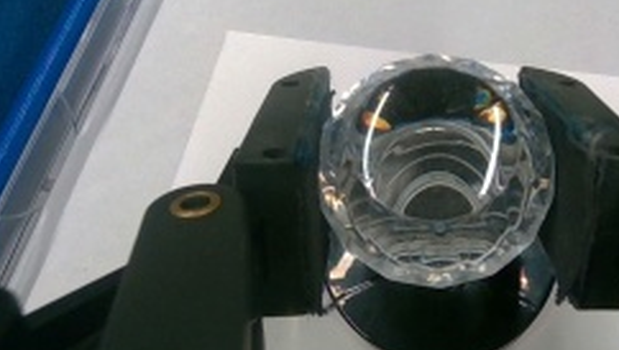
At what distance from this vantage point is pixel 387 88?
95 mm

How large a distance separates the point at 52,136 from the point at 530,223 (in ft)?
0.422

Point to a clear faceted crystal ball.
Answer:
(436,175)

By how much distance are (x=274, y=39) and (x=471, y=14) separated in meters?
0.059

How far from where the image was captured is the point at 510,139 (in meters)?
0.089

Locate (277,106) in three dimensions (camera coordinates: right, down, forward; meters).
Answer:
(-0.005, -0.012, 0.099)

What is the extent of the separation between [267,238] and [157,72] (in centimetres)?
10.2

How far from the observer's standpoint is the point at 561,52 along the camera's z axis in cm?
14.7

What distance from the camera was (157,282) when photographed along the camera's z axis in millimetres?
67

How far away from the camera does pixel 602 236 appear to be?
0.255ft

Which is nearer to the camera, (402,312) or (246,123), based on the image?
(402,312)

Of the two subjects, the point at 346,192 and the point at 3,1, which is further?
the point at 3,1

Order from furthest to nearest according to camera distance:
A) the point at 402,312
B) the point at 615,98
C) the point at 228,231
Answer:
the point at 615,98 > the point at 402,312 > the point at 228,231

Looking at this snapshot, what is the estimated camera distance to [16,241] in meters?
0.155

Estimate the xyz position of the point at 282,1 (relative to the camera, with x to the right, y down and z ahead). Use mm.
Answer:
(-8, -54, 172)

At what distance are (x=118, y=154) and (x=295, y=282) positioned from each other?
0.305 feet

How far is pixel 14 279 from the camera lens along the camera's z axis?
15.5 cm

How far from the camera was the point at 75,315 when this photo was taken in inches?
3.02
